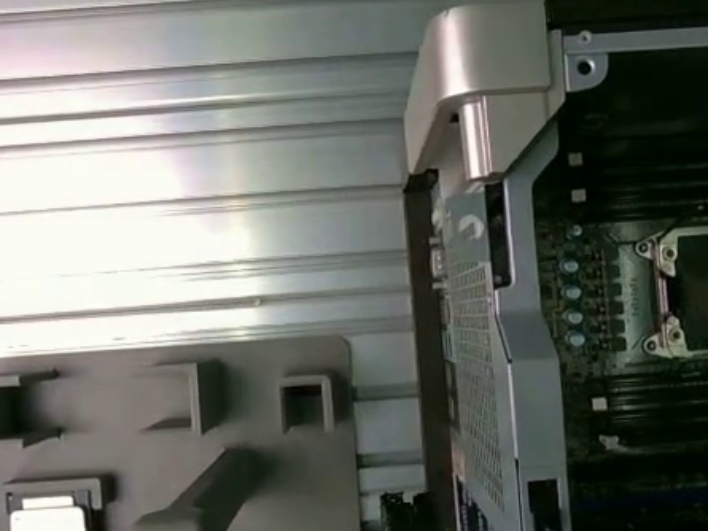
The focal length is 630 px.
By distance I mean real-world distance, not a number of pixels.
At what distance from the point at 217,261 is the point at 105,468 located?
5.37 inches

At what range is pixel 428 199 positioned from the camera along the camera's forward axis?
36.0 cm

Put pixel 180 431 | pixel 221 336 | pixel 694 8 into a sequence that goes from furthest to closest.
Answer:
1. pixel 221 336
2. pixel 180 431
3. pixel 694 8

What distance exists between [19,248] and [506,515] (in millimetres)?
316

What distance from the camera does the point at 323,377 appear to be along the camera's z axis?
329mm

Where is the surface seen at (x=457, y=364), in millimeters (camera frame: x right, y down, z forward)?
(52, 50, 311)

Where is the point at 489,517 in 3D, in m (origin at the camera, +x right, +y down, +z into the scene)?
(0.055, 0.102, 0.248)

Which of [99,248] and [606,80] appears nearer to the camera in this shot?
[606,80]

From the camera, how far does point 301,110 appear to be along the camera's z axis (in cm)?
38.3

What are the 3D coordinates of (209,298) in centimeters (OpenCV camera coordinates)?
(-8.5, 2.0, 37.4)

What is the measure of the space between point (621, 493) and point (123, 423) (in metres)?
0.288

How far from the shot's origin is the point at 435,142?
0.871 feet

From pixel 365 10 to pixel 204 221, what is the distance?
0.159 m

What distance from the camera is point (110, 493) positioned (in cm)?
35.8

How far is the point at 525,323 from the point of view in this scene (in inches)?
8.43

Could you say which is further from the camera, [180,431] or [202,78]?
[202,78]

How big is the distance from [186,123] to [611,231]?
0.256 metres

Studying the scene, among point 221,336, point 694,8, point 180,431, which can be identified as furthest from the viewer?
point 221,336

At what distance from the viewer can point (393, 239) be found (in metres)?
0.376

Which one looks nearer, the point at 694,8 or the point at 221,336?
the point at 694,8

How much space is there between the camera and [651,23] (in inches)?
8.38

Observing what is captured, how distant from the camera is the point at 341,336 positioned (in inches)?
14.56

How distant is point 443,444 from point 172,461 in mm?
156
